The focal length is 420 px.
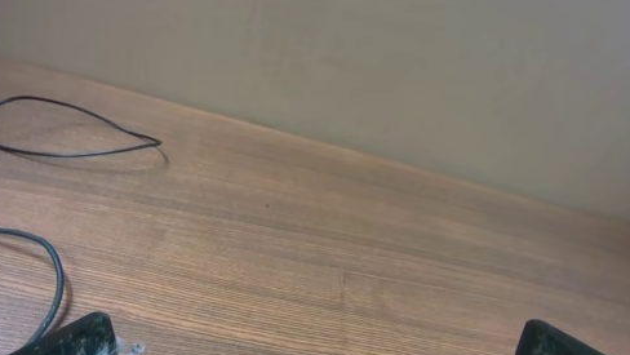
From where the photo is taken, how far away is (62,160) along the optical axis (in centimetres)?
41.2

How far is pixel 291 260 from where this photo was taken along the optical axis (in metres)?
0.38

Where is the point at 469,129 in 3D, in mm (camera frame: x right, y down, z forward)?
(231, -71, 626)

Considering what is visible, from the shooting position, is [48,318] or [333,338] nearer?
[48,318]

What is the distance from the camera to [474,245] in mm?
492

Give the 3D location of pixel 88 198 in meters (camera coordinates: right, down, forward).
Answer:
(-0.203, 0.019, 0.375)

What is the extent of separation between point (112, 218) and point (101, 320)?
0.30 metres

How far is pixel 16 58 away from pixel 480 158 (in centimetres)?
68.3

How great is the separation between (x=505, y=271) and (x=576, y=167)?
0.995 feet

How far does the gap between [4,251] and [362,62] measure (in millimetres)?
454

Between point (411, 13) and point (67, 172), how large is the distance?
0.44 meters

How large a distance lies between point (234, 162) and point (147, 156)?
9.7 cm

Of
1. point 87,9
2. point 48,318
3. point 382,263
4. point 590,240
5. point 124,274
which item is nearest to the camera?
point 48,318

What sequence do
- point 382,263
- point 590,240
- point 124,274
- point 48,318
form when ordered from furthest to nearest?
point 590,240
point 382,263
point 124,274
point 48,318

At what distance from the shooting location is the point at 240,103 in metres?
0.61

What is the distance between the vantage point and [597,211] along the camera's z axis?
693mm

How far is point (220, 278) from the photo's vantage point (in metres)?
0.34

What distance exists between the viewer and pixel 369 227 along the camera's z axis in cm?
46.3

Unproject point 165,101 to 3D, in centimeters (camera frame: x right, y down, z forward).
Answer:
(-21.1, -10.7, 59.8)

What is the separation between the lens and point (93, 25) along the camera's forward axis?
558 millimetres

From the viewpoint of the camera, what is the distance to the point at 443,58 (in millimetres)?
577

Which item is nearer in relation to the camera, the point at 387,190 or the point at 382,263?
the point at 382,263

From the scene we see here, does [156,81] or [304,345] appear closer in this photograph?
[304,345]
